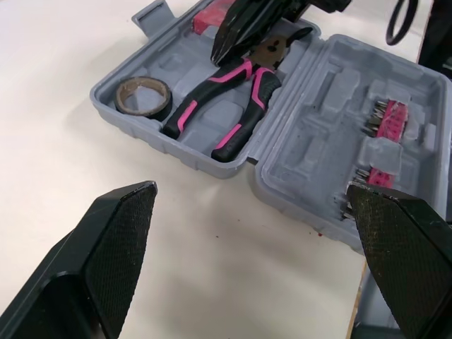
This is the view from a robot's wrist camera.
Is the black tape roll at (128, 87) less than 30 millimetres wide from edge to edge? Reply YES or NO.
NO
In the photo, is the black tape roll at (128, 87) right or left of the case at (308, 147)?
Left
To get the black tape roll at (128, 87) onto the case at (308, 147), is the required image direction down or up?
Down
